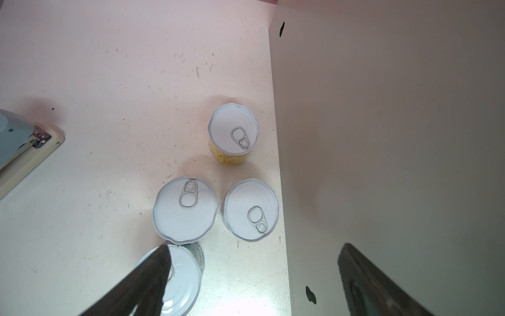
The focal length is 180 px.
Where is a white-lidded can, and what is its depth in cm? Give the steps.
Location: (251, 203)
Opposite edges: (233, 233), (269, 186)
Apparent size = sqrt((269 - 233)^2 + (233 - 186)^2) = 59 px
Real size: about 7.3 cm
Depth = focal length * real size / apparent size = 180 * 7.3 / 59 = 22.3 cm
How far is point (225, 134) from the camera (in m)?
0.250
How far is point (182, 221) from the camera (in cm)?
21.1
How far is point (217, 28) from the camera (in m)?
0.368
